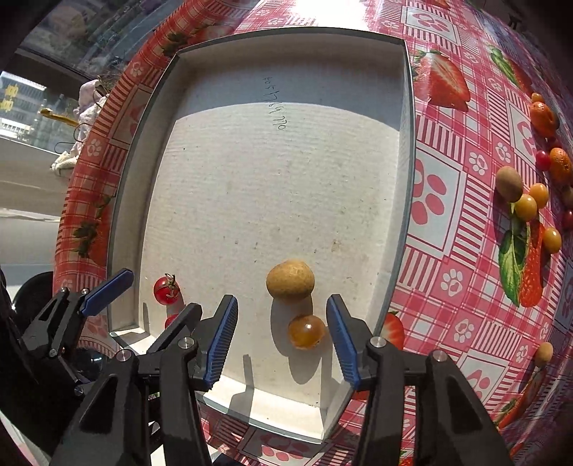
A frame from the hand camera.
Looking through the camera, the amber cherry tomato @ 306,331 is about 12 cm away.
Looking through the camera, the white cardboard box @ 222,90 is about 16 cm away.
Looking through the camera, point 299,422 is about 12 cm away.
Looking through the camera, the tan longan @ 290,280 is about 12 cm away.
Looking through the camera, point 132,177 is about 16 cm away.
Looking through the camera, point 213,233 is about 16 cm away.
